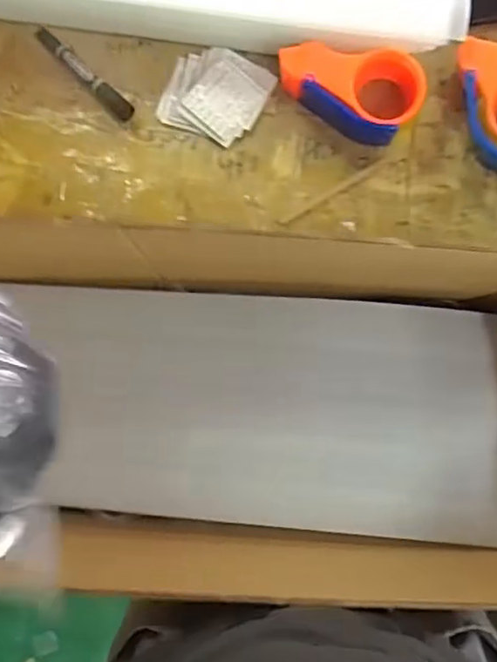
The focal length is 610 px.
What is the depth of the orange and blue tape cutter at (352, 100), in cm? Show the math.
Edge pixels: (279, 80), (427, 94)
Physical size across the line of sight ≈ 16.1 cm
Size in the image = √((427 − 279)² + (94 − 80)²) = 149 px
Distance = focal length × physical size ÷ size in the image = 610 × 16.1 ÷ 149 = 65.9 cm
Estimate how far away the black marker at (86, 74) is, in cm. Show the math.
Edge pixels: (36, 32), (131, 119)
Physical size across the line of sight ≈ 14.6 cm
Size in the image = √((131 − 36)² + (119 − 32)²) = 129 px
Distance = focal length × physical size ÷ size in the image = 610 × 14.6 ÷ 129 = 69.0 cm
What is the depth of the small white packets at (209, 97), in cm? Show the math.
Edge pixels: (172, 74), (260, 114)
Physical size across the line of sight ≈ 11.1 cm
Size in the image = √((260 − 172)² + (114 − 74)²) = 97 px
Distance = focal length × physical size ÷ size in the image = 610 × 11.1 ÷ 97 = 69.8 cm
